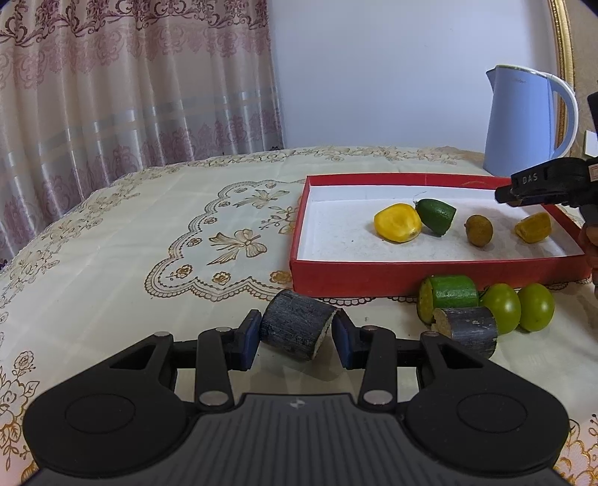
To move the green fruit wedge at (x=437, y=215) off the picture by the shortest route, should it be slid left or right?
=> Right
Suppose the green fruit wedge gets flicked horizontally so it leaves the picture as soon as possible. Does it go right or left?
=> Right
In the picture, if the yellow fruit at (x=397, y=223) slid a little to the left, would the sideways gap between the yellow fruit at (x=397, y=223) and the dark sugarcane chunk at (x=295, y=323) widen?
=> No
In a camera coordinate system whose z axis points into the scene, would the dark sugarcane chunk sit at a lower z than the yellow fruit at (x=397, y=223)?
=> Yes
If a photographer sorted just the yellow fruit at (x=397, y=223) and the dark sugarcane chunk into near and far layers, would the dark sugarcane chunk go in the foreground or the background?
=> The foreground
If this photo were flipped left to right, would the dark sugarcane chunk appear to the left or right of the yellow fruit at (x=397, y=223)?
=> Right
